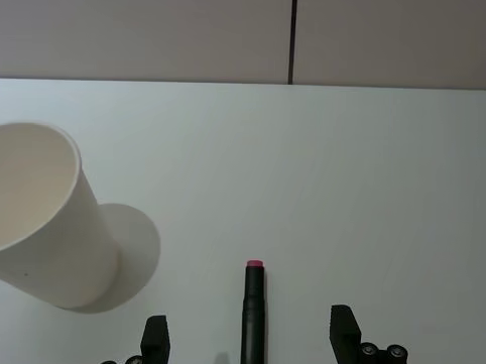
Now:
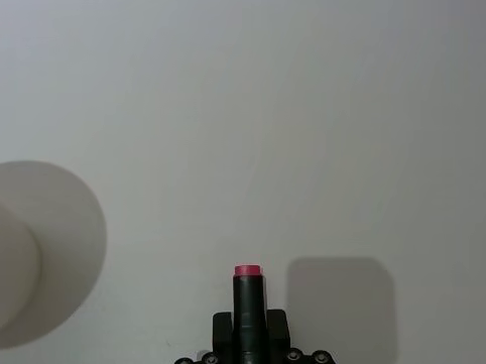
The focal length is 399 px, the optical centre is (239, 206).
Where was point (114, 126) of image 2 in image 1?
[165, 185]
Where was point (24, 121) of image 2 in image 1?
[108, 183]
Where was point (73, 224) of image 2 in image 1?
[138, 245]
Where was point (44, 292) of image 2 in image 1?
[119, 286]
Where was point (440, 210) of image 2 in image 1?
[382, 233]
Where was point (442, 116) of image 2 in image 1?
[384, 174]
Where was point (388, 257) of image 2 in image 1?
[347, 264]
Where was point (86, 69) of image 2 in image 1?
[148, 151]
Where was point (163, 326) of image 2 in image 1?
[195, 307]
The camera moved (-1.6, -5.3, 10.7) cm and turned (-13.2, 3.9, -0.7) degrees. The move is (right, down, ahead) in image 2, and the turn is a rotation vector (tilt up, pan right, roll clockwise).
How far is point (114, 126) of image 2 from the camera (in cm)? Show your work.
Same point in image 1: (165, 185)
Lens distortion: small
Corrected for the turn = (165, 185) rotated by (13.2, -3.9, 0.7) degrees = (134, 88)
Disparity in y = 88 - 126 = -38 px
Pixels from centre = 88 - 206 = -118 px
Depth = (focal length * move down - pixels from centre * move ahead) / disparity = (399 * (-5.3) - (-118) * 10.7) / (-38) = (-2114.7 - (-1262.6)) / (-38) = -852.1 / (-38) = 22.4 cm
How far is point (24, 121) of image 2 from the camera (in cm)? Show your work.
Same point in image 1: (108, 183)
Lens distortion: small
Corrected for the turn = (108, 183) rotated by (13.2, -3.9, 0.7) degrees = (72, 84)
Disparity in x = 72 - 24 = 48 px
Pixels from centre = 72 - 239 = -167 px
Depth = (focal length * move right - pixels from centre * move ahead) / disparity = (399 * (-1.6) - (-167) * 10.7) / 48 = (-638.4 - (-1786.9)) / 48 = 1148.5 / 48 = 23.9 cm
